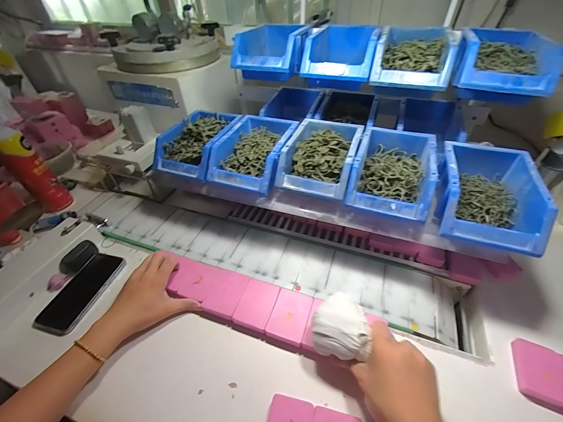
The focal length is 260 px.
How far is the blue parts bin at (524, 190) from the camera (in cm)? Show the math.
Edge pixels: (438, 194), (558, 211)
True span ≈ 18.5 cm
Span in the image = √((558 − 438)² + (211 − 194)²) = 121 px
Distance from the camera = focal length × true span / span in the image = 260 × 18.5 / 121 = 39.8 cm
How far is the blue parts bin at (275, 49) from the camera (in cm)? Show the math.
Edge pixels: (231, 53), (301, 53)
True span ≈ 15.0 cm
Span in the image = 301 − 231 = 70 px
Distance from the camera = focal length × true span / span in the image = 260 × 15.0 / 70 = 55.7 cm
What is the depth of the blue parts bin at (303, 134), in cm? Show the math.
Edge pixels: (329, 121), (312, 195)
True span ≈ 14.1 cm
Span in the image = √((329 − 312)² + (195 − 121)²) = 76 px
Distance from the camera = focal length × true span / span in the image = 260 × 14.1 / 76 = 48.2 cm
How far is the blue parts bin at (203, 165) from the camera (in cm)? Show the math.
Edge pixels: (153, 169), (241, 116)
True span ≈ 21.5 cm
Span in the image = √((241 − 153)² + (169 − 116)²) = 103 px
Distance from the camera = focal length × true span / span in the image = 260 × 21.5 / 103 = 54.3 cm
